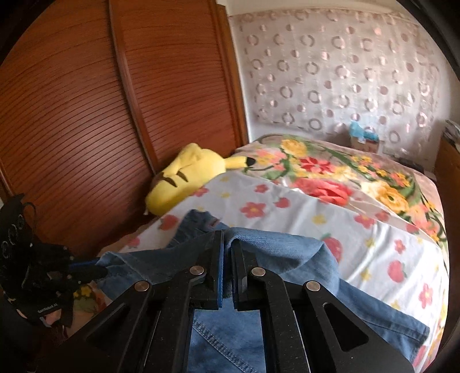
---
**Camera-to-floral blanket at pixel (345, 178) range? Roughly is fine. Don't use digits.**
eighty-three centimetres

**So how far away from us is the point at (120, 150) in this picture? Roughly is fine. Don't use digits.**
seventy centimetres

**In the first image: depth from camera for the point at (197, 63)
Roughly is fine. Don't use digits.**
eighty-two centimetres

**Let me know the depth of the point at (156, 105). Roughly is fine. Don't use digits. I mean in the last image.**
seventy-three centimetres

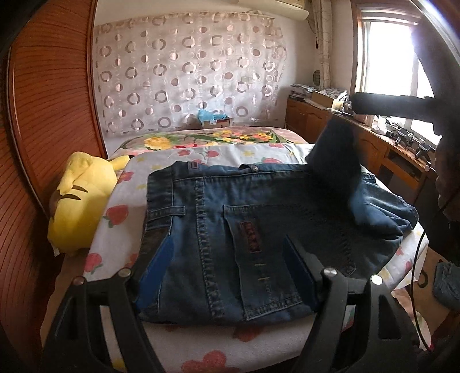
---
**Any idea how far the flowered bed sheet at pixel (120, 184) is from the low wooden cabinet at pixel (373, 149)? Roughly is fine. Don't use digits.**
one hundred sixty-one centimetres

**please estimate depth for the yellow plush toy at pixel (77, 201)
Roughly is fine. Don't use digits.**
thirty-seven centimetres

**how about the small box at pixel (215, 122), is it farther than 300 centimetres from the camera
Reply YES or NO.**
NO

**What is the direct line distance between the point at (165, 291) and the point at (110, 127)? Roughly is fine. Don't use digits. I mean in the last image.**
two hundred twenty-two centimetres

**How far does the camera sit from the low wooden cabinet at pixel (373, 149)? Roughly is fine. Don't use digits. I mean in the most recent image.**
one hundred four centimetres

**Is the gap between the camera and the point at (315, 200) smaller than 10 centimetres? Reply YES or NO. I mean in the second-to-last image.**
NO

